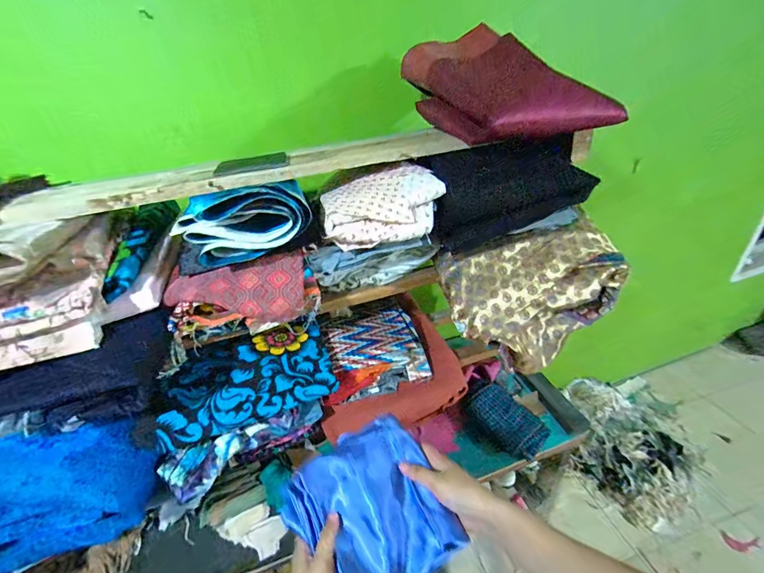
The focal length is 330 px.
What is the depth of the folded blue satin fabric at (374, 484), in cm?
39.9
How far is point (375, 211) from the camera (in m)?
0.470
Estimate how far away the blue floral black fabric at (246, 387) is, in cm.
54.8
